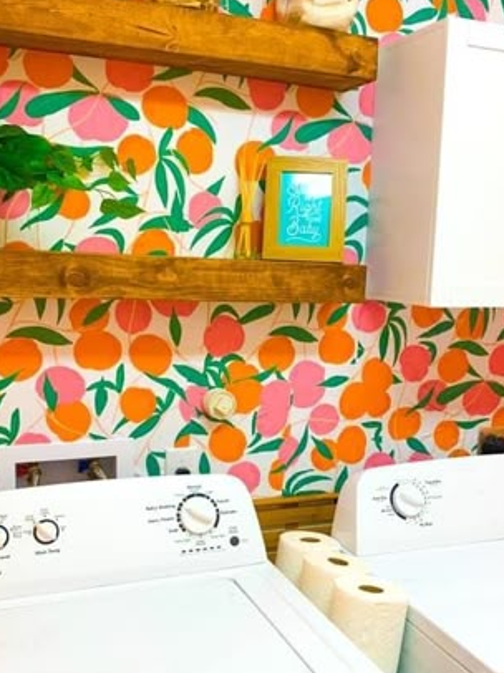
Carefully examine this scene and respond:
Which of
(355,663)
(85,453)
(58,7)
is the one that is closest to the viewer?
(355,663)

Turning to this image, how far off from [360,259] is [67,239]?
0.69m

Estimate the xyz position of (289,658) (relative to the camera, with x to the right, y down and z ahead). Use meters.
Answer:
(0.06, 0.53, 1.31)

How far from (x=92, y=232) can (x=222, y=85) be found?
43cm

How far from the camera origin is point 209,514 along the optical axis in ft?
5.53

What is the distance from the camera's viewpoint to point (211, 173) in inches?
72.4

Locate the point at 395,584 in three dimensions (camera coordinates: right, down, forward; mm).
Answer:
(288, 499, 1606)

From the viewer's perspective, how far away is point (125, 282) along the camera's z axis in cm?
165

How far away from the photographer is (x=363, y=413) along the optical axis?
2047 mm

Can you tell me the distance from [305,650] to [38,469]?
0.75 meters

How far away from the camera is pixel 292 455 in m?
1.99

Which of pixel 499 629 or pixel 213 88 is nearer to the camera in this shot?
pixel 499 629

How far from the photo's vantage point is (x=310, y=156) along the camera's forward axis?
187cm

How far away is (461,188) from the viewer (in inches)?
67.1

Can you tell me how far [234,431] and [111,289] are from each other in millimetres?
489

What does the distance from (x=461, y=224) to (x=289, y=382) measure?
1.82ft

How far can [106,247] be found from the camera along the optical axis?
1.78 metres

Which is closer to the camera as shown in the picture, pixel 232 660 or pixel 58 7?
pixel 232 660

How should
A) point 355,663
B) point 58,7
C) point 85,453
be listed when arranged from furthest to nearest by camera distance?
point 85,453 → point 58,7 → point 355,663

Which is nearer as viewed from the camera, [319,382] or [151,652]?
[151,652]

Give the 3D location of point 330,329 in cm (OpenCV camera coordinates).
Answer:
(19, -2, 199)

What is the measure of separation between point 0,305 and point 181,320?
0.39 meters

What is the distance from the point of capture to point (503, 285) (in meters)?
1.77
